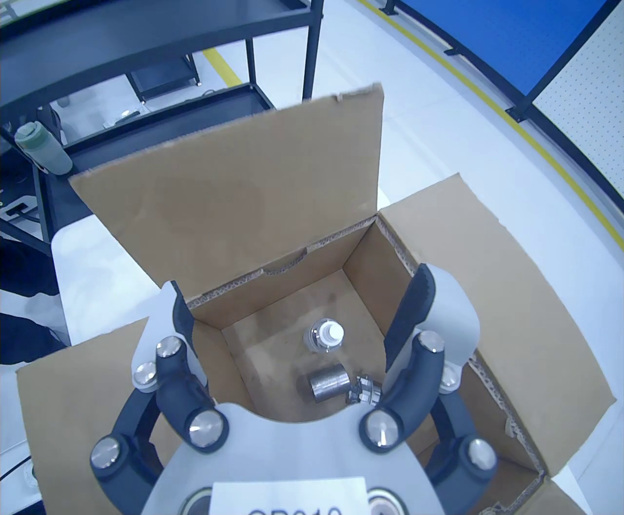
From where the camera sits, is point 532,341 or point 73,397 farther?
point 532,341

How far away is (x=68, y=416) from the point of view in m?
0.166

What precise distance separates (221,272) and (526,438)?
1.056 ft

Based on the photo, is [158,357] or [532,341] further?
[532,341]

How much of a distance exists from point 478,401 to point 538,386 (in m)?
0.057

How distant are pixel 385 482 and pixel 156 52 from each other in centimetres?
58.5

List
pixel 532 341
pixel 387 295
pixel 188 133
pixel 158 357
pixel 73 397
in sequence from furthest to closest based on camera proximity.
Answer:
1. pixel 188 133
2. pixel 387 295
3. pixel 532 341
4. pixel 73 397
5. pixel 158 357

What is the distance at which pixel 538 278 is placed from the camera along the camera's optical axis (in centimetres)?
24.0

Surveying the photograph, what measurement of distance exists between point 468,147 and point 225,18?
1.566 metres

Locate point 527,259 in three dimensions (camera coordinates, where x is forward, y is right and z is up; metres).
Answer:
(0.246, 0.249, -0.003)

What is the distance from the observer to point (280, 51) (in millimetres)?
1562

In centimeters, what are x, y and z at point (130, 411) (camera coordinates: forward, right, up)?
(7.3, -5.5, -5.0)

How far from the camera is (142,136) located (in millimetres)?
736

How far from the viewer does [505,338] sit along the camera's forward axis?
219 mm

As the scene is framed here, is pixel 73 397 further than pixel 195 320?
No

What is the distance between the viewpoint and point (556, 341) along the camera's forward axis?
0.722 ft

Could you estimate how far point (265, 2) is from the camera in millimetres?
470

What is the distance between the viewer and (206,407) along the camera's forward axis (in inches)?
2.48

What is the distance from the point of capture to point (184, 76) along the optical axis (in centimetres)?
120.5

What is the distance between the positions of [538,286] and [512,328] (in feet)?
0.211

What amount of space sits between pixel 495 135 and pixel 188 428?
83.45 inches

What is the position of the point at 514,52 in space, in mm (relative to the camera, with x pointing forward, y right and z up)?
(1403, 1459, 1415)

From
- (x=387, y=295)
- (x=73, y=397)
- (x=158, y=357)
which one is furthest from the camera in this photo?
(x=387, y=295)
